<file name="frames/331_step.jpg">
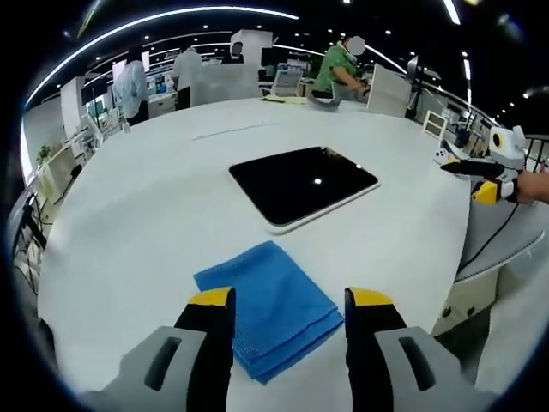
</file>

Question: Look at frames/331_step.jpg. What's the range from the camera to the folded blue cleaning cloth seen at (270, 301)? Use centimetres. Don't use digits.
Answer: thirteen centimetres

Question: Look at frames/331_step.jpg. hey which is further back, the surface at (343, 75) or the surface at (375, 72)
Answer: the surface at (343, 75)

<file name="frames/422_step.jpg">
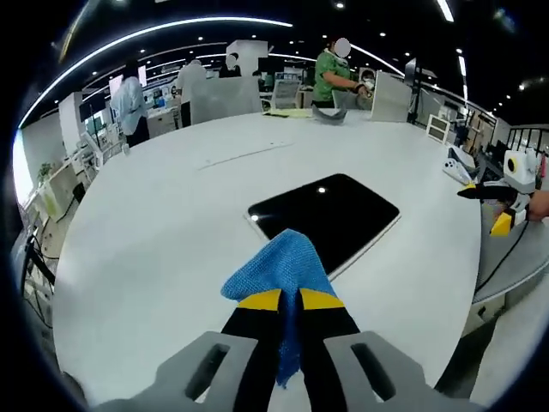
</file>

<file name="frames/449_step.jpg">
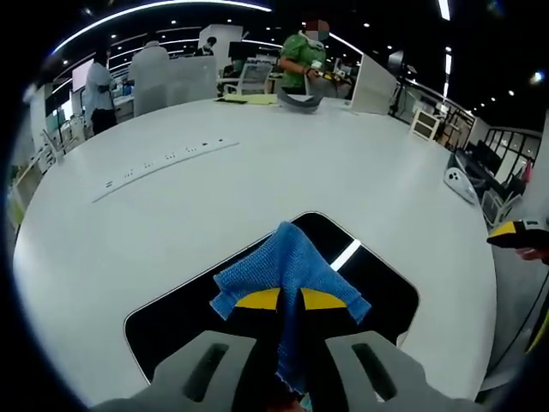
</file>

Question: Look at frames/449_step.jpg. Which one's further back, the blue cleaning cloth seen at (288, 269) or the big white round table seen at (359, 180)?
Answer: the big white round table

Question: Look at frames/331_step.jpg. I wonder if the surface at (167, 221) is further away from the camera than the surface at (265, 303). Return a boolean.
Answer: true

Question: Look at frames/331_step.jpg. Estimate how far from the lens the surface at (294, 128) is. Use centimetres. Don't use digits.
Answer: forty-nine centimetres

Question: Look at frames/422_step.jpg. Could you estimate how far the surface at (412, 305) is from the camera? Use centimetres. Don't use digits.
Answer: sixteen centimetres

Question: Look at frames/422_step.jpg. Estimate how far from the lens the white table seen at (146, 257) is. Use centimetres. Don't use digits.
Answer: twenty centimetres

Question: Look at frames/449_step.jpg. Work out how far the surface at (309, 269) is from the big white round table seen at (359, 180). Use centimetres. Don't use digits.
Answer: twenty-one centimetres

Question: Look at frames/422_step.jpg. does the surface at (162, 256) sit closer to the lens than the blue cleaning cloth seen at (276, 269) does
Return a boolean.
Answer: false

